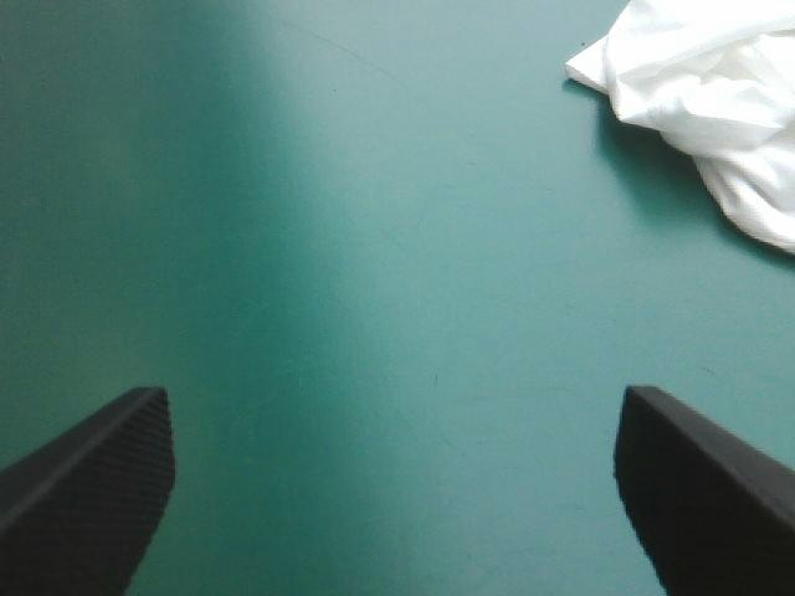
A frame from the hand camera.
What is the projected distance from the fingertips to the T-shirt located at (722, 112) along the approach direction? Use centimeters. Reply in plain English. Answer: Roughly 21.2cm ahead of the tips.
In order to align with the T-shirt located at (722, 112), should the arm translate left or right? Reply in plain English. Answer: I'd say right.
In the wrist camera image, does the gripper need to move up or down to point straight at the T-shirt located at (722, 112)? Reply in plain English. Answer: Up, in the camera frame.
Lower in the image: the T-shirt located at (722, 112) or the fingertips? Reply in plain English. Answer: The fingertips are lower in the image.
